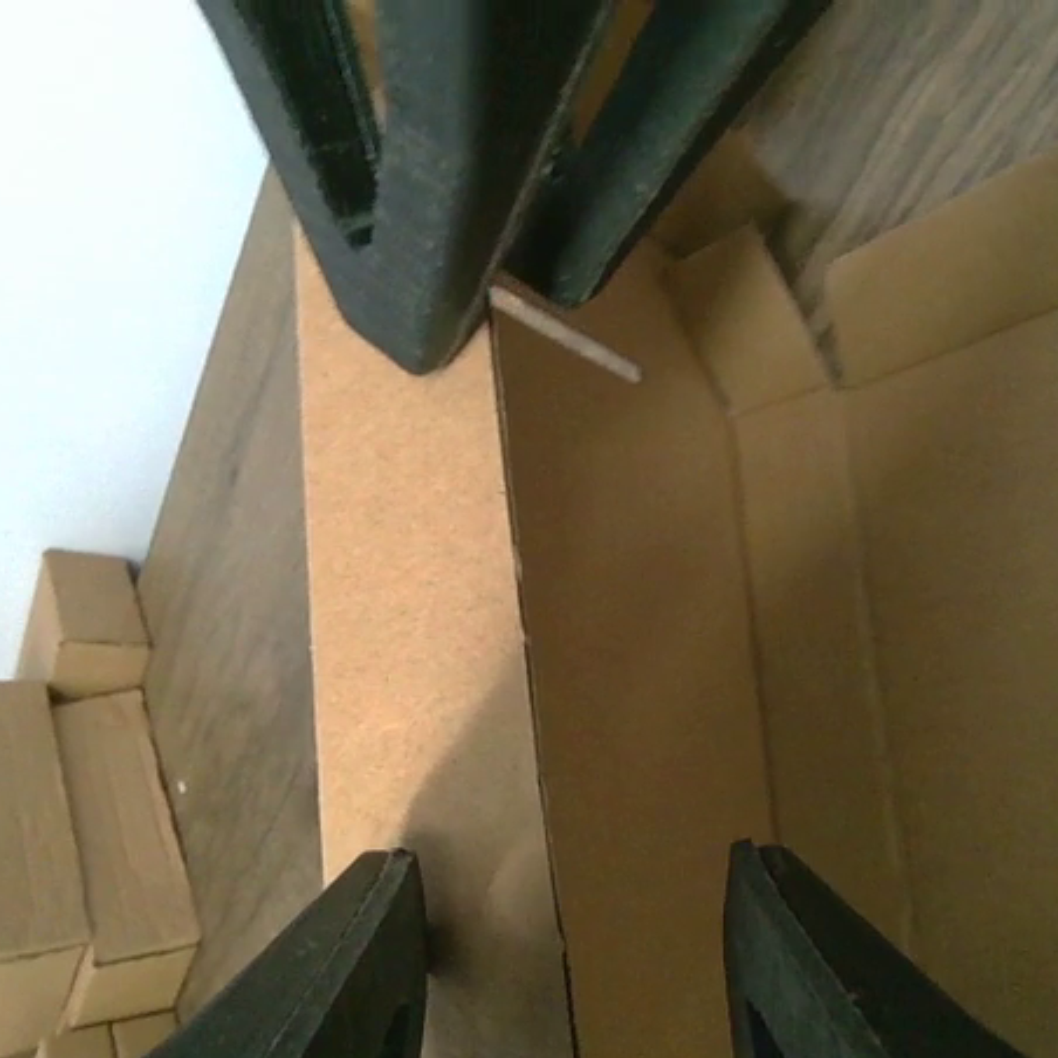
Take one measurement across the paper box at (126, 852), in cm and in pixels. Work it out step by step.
Actual size ≈ 18.9 cm
Edges: (121, 694), (133, 1014)
Apparent size = √((133 − 121)² + (1014 − 694)²) = 320 px
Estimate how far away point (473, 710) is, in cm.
9.6
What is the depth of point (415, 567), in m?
0.102
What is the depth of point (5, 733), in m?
0.514
